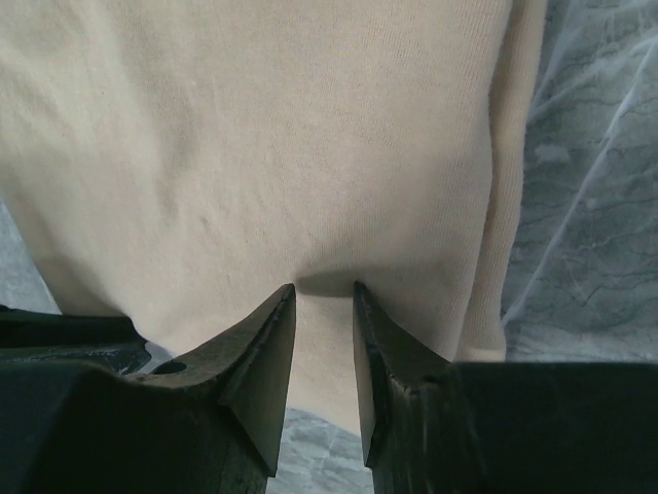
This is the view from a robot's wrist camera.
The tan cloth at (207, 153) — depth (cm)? 14.9
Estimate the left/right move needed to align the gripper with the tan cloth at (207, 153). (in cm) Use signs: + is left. 4.3
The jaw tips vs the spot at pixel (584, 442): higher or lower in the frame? higher
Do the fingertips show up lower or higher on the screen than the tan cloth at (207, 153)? lower
